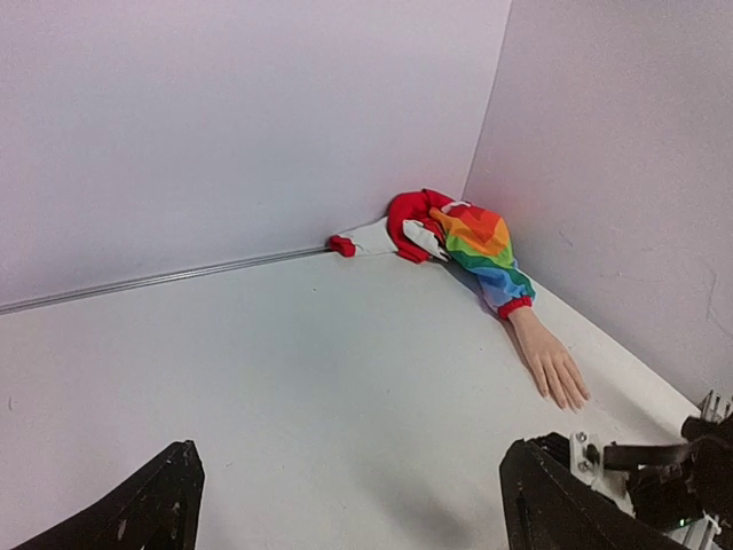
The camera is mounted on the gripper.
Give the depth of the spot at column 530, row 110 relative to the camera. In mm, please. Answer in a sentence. Along the camera's viewing axis, the spot at column 530, row 110 is 762 mm out.
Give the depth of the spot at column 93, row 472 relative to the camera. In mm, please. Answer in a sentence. Along the camera's viewing axis, the spot at column 93, row 472 is 295 mm out.
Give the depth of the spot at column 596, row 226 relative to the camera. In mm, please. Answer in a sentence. Along the camera's viewing axis, the spot at column 596, row 226 is 689 mm out.
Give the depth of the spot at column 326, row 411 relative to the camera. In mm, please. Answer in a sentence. Along the camera's viewing axis, the spot at column 326, row 411 is 432 mm out.
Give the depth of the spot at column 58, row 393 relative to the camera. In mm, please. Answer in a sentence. Along the camera's viewing axis, the spot at column 58, row 393 is 358 mm out.
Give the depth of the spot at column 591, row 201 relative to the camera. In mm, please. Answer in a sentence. Along the camera's viewing axis, the spot at column 591, row 201 is 688 mm out.
